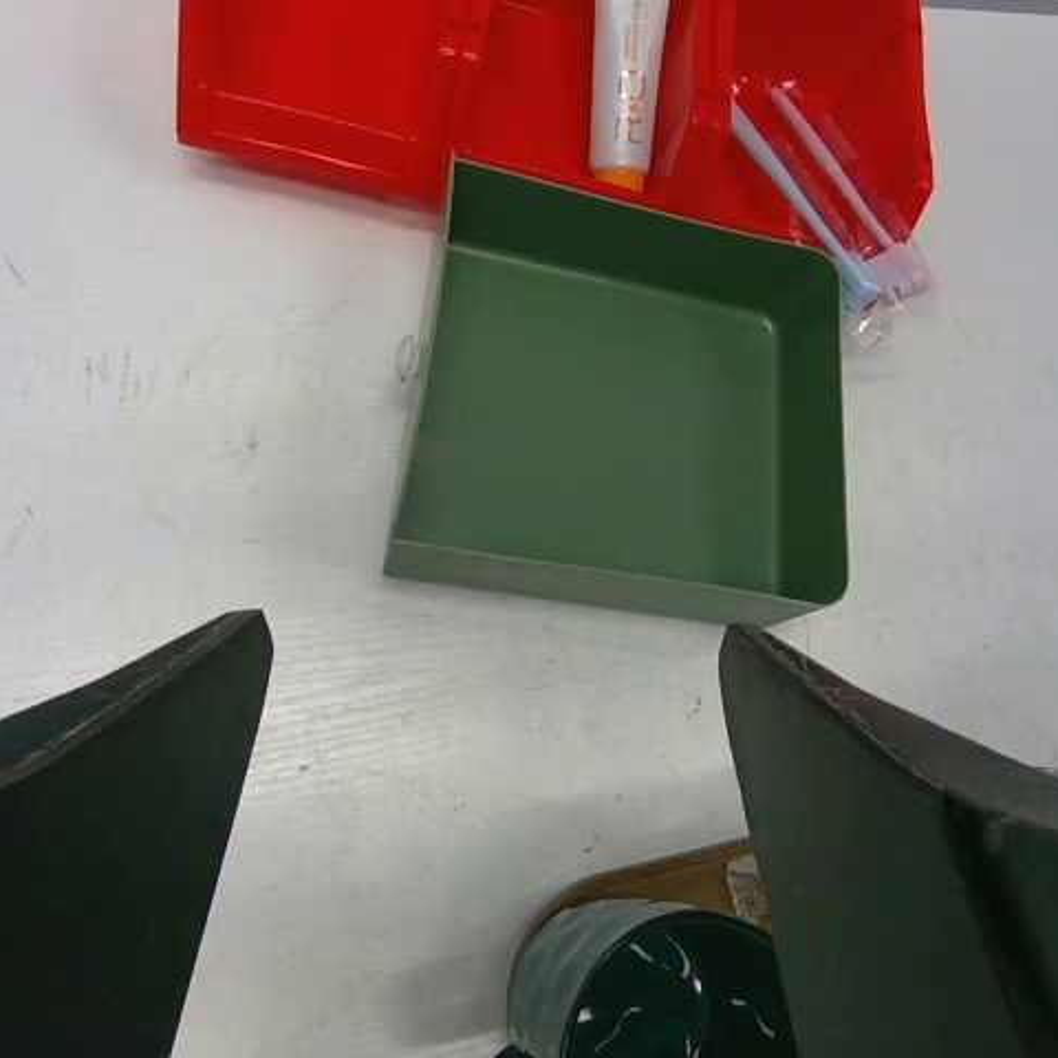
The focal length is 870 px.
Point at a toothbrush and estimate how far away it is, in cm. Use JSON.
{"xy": [860, 287], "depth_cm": 42.0}
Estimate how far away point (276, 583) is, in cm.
37.6
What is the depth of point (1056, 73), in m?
0.599
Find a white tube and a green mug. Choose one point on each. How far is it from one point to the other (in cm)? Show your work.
White tube: at (624, 115), depth: about 43.8 cm
Green mug: at (688, 970), depth: about 30.3 cm
Gap in the image plane: about 36.7 cm
Depth gap = 43.8 - 30.3 = 13.5 cm
Total distance = sqrt(gap in the image plane^2 + depth gap^2) = sqrt(36.7^2 + 13.5^2) = 39.1 cm
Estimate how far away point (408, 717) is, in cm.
37.2
